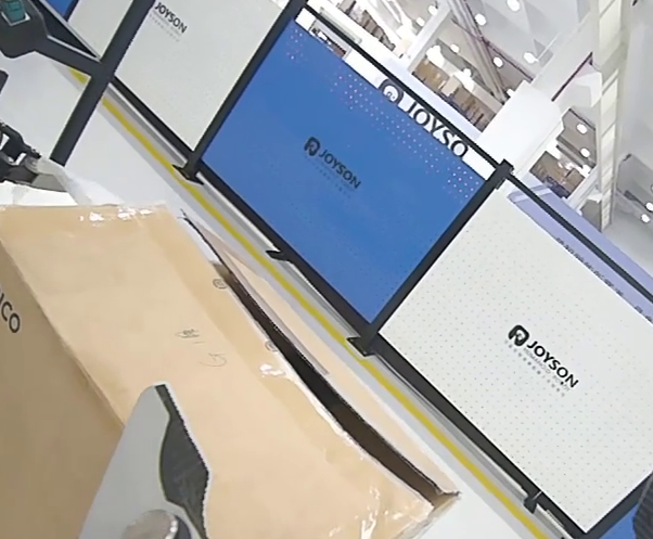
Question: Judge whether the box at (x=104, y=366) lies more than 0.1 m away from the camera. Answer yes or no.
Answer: yes

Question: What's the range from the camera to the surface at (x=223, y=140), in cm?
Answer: 323.8

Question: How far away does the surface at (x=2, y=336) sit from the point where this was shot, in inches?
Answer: 13.5

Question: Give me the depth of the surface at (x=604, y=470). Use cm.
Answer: 209.1

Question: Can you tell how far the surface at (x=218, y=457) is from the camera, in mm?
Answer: 282

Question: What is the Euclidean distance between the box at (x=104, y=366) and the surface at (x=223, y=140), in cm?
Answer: 305.7

